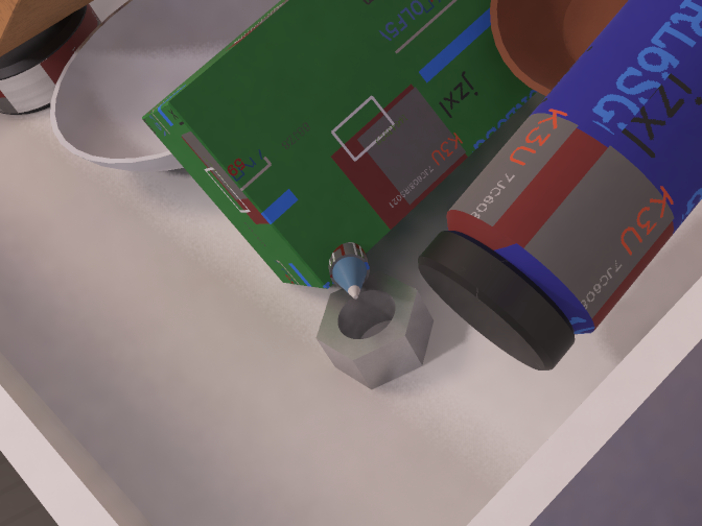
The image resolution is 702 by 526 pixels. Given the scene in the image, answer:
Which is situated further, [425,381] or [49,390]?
[49,390]

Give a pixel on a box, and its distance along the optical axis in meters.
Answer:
[337, 120], 0.451 meters

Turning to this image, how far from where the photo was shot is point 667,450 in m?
0.278

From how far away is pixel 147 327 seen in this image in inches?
20.65

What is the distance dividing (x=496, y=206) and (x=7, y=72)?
40.6 cm

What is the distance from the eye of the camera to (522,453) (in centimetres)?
40.4

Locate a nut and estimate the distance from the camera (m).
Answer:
[383, 348], 0.435 m

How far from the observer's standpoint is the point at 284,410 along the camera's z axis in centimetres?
46.0

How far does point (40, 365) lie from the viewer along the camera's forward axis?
536mm

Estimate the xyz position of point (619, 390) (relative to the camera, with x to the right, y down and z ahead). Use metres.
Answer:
(0.063, 0.030, 0.266)

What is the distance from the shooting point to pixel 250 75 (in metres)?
0.439

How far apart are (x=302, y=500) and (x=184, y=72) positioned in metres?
0.305

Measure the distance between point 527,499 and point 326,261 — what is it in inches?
8.18

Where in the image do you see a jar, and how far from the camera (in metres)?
[613, 166], 0.349 metres

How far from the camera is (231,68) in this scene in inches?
17.17

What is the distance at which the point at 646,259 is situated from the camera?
0.363 meters

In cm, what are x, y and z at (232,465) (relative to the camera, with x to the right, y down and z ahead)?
(-4.7, 8.0, 45.2)

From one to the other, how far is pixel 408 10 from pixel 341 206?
0.276 ft
